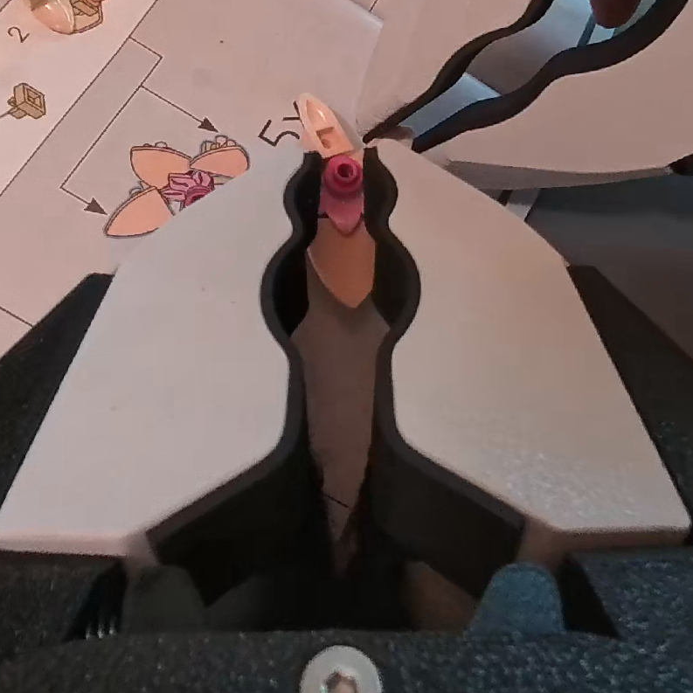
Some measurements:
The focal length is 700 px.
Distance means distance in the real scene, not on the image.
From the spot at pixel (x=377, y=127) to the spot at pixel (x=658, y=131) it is 5.4 centimetres.
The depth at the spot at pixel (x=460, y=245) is 9.9 centimetres.
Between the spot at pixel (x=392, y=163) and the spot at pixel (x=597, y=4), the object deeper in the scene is the spot at pixel (x=597, y=4).
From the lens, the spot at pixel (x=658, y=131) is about 11.8 centimetres away.
